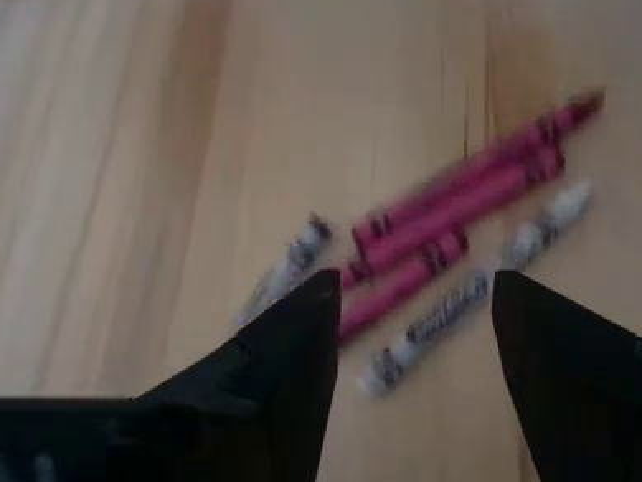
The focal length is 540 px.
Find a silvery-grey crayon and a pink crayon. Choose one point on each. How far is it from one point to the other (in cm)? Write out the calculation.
Silvery-grey crayon: at (540, 231), depth: about 15.7 cm
Pink crayon: at (462, 175), depth: about 16.8 cm
Difference across the image: about 2.7 cm
Depth difference = 16.8 - 15.7 = 1.1 cm
Distance = sqrt(difference across the image^2 + depth difference^2) = sqrt(2.7^2 + 1.1^2) = 2.9 cm
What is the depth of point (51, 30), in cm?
27.2
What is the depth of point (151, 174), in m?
0.21
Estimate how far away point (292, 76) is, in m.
0.21
